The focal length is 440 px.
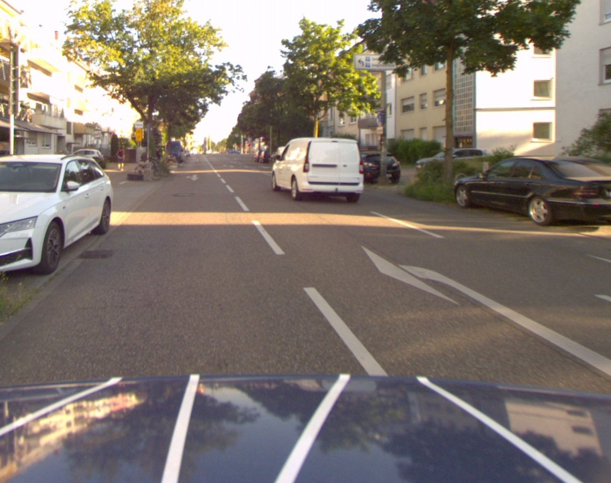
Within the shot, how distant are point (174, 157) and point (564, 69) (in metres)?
30.2

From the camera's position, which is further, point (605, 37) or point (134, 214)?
point (605, 37)

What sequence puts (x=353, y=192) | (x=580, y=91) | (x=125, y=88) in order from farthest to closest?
(x=580, y=91) > (x=125, y=88) > (x=353, y=192)

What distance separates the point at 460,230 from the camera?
396 inches

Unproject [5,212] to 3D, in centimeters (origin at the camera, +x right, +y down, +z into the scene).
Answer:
(-361, -27, 472)

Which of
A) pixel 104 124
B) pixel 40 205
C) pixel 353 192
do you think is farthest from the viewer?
pixel 104 124

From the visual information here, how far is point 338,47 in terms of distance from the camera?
27.6 metres

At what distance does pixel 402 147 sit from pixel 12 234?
37026mm

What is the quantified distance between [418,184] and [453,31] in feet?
17.8

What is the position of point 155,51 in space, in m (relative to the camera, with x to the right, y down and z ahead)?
(-8.13, -10.17, 21.76)

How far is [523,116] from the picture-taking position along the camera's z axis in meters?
32.0

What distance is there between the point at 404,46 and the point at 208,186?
347 inches

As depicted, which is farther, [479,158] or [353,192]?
[479,158]

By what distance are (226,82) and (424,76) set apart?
18172 mm

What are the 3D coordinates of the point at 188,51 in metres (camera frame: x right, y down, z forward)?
(-7.07, -11.45, 24.86)

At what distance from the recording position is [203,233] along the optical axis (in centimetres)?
859

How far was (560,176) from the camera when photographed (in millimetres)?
10262

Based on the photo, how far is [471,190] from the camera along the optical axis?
1276 centimetres

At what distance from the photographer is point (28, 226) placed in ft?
15.1

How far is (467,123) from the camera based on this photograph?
32.7 metres

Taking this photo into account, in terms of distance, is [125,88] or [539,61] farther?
[539,61]

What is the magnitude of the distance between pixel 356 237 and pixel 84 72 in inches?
2027

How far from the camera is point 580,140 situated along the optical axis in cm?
2522
